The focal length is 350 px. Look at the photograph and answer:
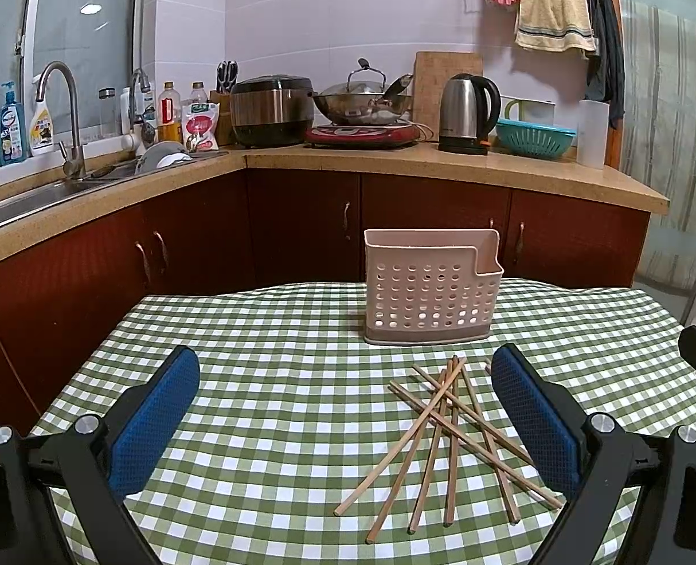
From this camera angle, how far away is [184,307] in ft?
1.837

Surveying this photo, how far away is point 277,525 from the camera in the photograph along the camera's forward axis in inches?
9.74

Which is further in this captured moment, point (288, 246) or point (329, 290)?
point (288, 246)

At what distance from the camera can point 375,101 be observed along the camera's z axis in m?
0.893

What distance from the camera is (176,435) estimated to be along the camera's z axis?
32.3 cm

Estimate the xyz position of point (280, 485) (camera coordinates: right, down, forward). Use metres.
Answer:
(-0.062, 0.189, 0.285)

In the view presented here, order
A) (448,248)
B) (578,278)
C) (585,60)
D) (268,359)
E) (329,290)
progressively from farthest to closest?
(585,60), (578,278), (329,290), (268,359), (448,248)

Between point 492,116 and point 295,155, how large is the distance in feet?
1.776

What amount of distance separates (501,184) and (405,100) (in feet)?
1.505

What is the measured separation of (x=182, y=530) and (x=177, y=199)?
710 mm

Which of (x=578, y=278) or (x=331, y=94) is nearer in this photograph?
(x=578, y=278)

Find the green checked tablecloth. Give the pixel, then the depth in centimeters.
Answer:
(278,373), 42.8 centimeters

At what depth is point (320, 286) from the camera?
64.2cm

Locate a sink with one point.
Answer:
(31, 201)

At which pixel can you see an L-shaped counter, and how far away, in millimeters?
(404, 164), 779 millimeters

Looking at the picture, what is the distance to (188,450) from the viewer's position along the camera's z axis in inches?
12.16

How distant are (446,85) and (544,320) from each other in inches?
28.22

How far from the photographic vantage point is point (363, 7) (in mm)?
1093

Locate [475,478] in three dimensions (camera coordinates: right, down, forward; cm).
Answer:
(12.0, 18.9, 28.4)

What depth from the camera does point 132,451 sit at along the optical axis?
0.235 feet

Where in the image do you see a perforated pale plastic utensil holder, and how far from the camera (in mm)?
(431, 294), 442 mm
